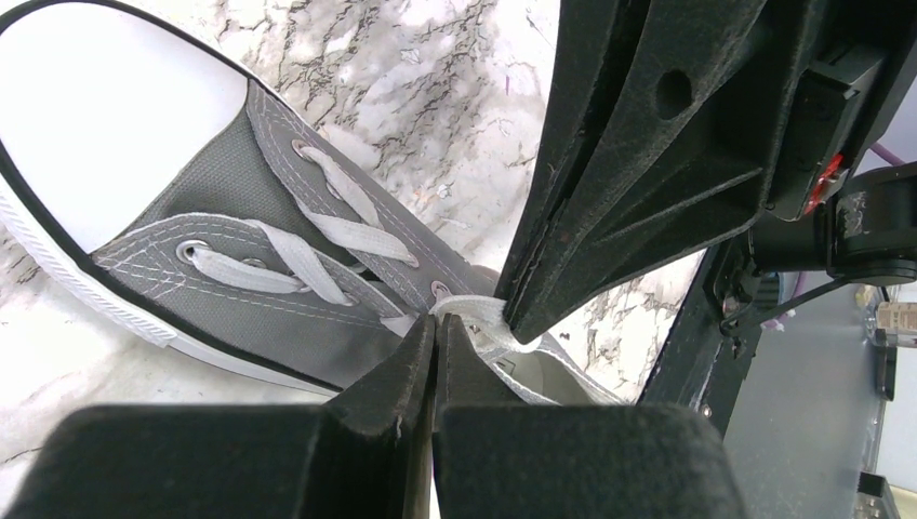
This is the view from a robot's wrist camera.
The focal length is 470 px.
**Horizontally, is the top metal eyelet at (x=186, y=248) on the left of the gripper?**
yep

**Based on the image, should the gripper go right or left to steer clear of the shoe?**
right

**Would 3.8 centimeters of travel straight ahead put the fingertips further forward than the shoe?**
yep

